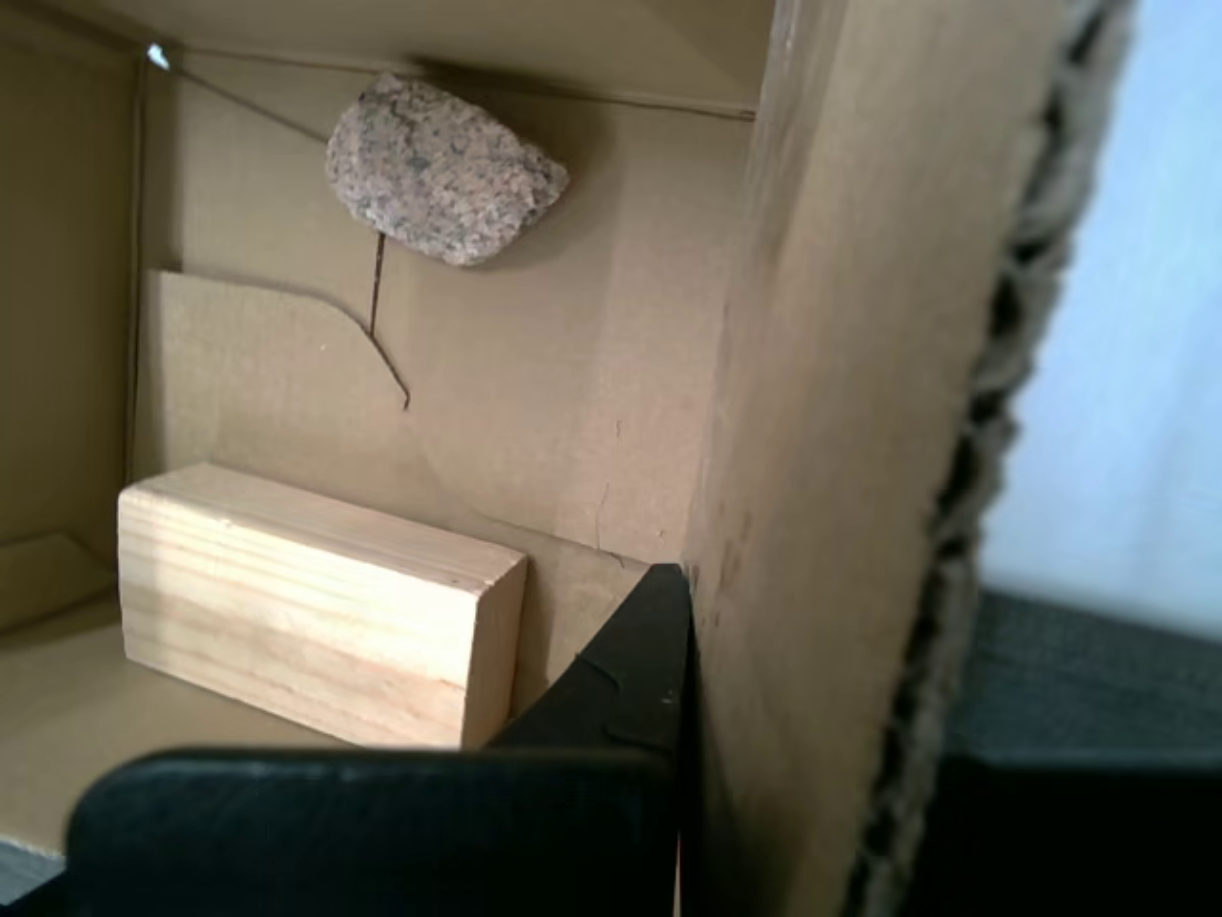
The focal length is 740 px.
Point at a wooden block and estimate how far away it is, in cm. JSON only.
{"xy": [358, 621], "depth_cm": 20.8}
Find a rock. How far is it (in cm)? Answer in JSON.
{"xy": [422, 163], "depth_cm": 19.1}
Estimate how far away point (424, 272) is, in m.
0.222
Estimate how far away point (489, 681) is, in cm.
21.9
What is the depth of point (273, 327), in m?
0.238
